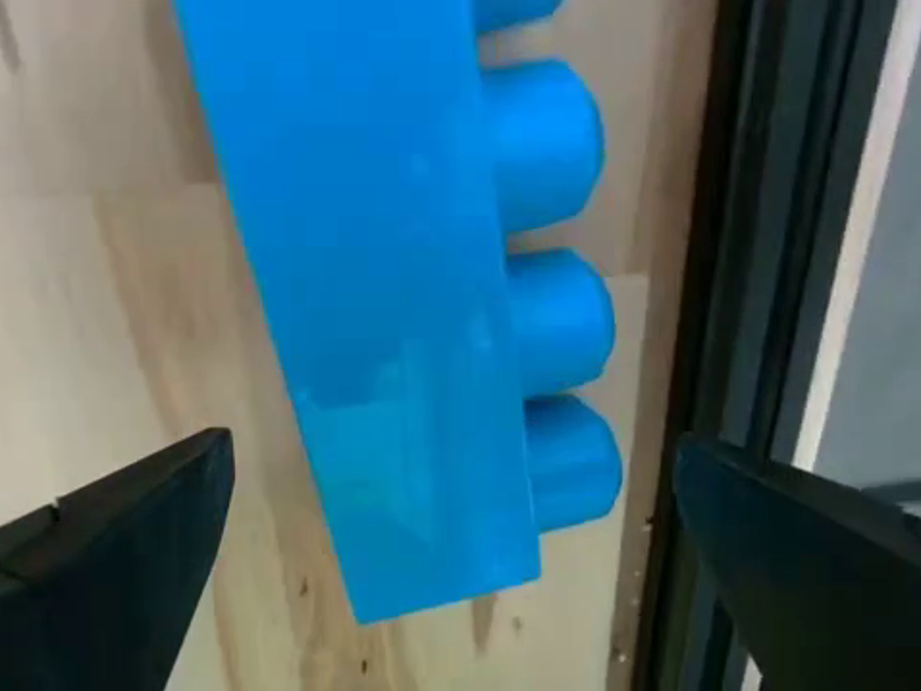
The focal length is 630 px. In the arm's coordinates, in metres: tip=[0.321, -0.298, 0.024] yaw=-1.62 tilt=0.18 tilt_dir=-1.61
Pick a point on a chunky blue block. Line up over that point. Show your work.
Chunky blue block: pixel (370, 164)
Spot straight below the gripper: (457, 447)
Error right in the picture: about -0.015 m
Error up in the picture: about 0.048 m
Picture right, in the arm's axes = (cos(yaw), sin(yaw)) = (cos(-1.62), sin(-1.62)) = (-0.049, -0.999)
Picture up, in the arm's axes = (-sin(yaw), cos(yaw)) = (0.999, -0.049)
Move = error right * picture right + error up * picture up = -0.015 * (-0.049, -0.999) + 0.048 * (0.999, -0.049) = (0.049, 0.013) m
New position = tip + move = (0.321, -0.298) + (0.049, 0.013) = (0.370, -0.285) m
Length of the move = sqrt(0.049^2 + 0.013^2) = 0.051 m
Lined up before the move (within 0.02 m)? 0.051 >= 0.02, so no
